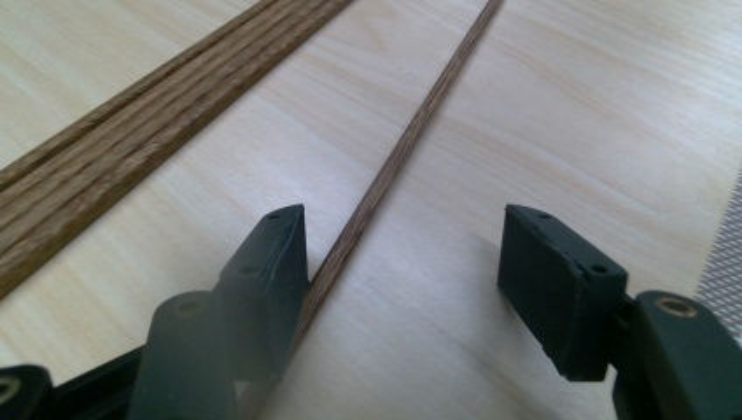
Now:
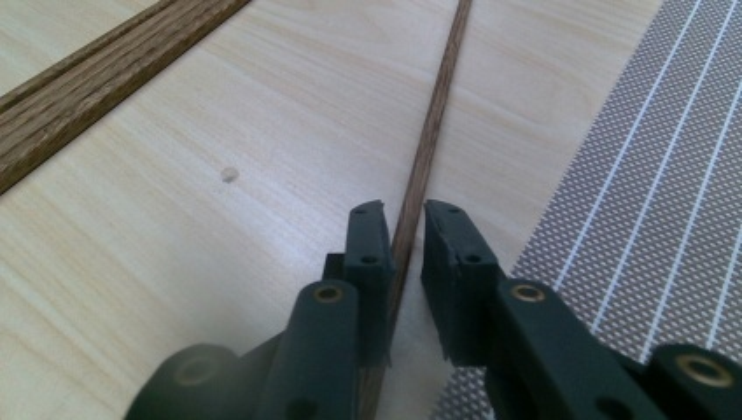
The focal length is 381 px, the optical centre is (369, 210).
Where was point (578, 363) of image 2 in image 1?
on the gripper
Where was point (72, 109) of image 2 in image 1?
[112, 171]
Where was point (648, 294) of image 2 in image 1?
out of view
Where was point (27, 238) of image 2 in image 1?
[60, 339]
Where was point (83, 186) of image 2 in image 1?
[125, 270]
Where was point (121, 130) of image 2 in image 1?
[168, 197]
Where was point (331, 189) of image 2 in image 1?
[423, 290]
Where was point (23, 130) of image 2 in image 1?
[56, 196]
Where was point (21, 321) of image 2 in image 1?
out of view
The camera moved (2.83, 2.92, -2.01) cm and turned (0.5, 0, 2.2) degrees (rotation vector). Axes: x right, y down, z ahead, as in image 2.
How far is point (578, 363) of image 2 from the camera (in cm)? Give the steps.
Match in image 1: it moves with the camera, so can't triangulate
Estimated depth ≈ 5.3 cm
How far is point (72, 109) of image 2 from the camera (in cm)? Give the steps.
Match in image 1: (112, 171)
Lens distortion: small
Corrected for the turn = (112, 171) rotated by (-0.5, 0, -2.2) degrees = (111, 184)
Shift in y = 184 - 109 = 75 px
Pixels from centre = 184 - 210 = -26 px
Depth = (focal length × move down - pixels from centre × move ahead) / shift = (381 × 2.92 - (-26) × (-2.01)) / 75 = (1112.52 - 52.26) / 75 = 1060.26 / 75 = 14.1 cm
